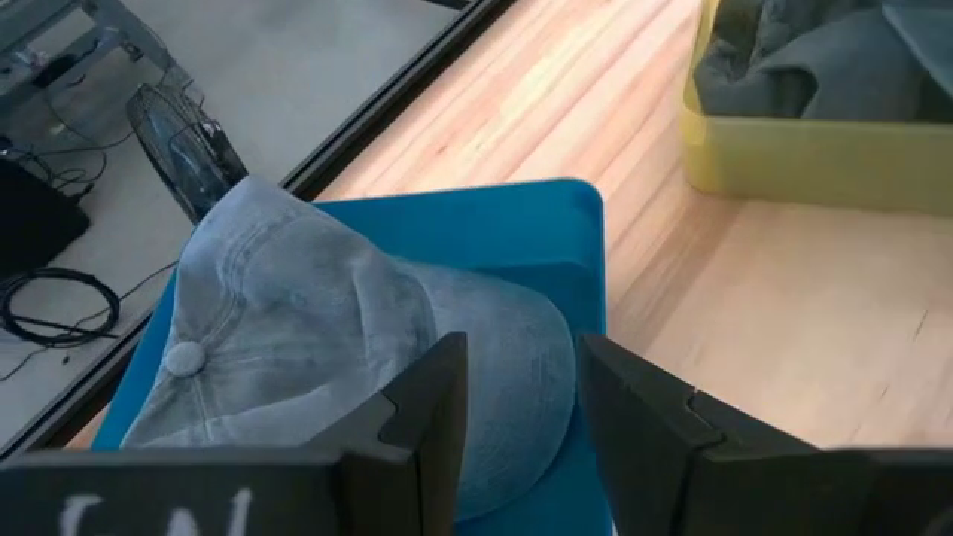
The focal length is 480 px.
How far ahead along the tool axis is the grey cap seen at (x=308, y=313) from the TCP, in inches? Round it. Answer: Roughly 4 in.
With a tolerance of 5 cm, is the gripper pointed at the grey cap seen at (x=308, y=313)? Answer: no
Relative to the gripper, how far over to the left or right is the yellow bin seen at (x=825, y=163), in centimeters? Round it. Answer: Close to 16 cm to the right.
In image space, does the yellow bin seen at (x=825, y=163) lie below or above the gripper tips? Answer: In the image, the yellow bin seen at (x=825, y=163) is above the gripper tips.
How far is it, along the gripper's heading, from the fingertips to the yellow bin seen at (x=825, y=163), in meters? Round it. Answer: Around 0.15 m to go.
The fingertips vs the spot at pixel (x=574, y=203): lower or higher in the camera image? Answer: The fingertips are lower in the camera image.
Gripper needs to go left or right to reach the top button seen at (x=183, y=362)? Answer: Looks like left.
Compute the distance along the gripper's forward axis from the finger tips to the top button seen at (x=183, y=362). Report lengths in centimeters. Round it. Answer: Approximately 10 cm.
